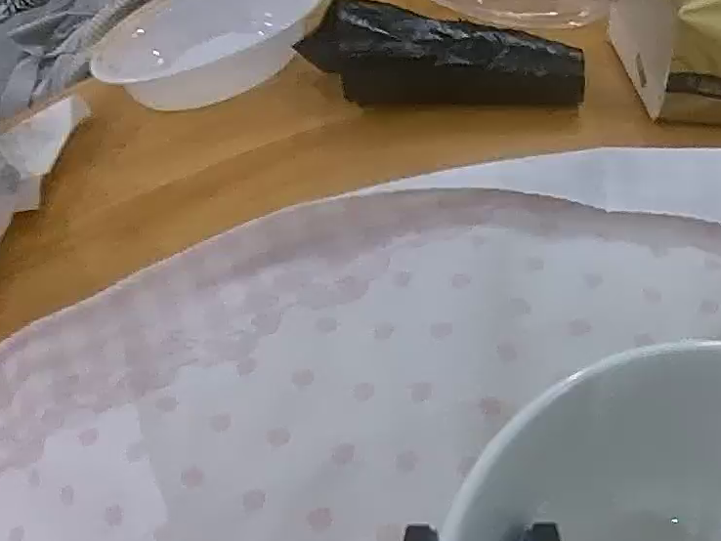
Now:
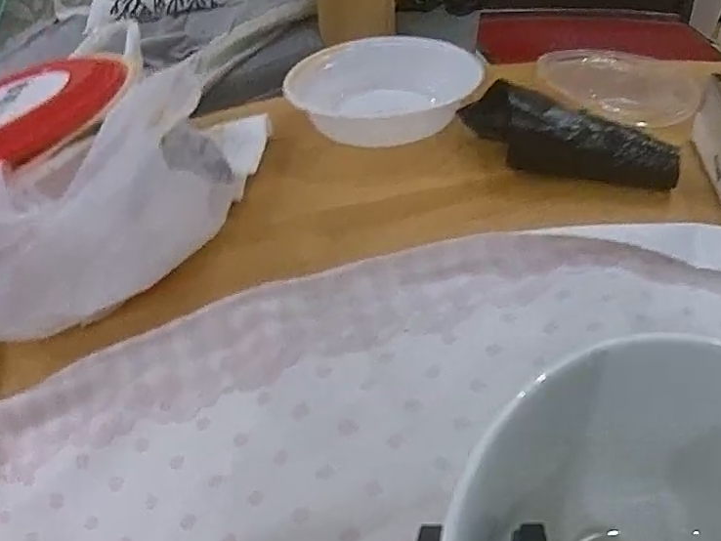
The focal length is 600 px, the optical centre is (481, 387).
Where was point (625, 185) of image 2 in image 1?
[513, 105]
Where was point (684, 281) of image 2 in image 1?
[590, 233]
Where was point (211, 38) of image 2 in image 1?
[96, 11]
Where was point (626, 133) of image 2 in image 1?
[504, 36]
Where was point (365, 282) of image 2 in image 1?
[149, 298]
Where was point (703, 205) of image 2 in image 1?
[623, 122]
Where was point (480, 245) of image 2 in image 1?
[291, 222]
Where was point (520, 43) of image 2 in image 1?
out of view
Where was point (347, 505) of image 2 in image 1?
out of view
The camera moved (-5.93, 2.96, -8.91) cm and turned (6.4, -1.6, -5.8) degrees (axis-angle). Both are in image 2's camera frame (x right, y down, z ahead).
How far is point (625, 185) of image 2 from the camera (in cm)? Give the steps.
In image 1: (513, 105)
Lens distortion: too large to triangulate
Estimated depth ≈ 36.9 cm
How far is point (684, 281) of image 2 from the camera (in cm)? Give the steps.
In image 1: (590, 233)
Lens distortion: too large to triangulate
Estimated depth ≈ 31.6 cm
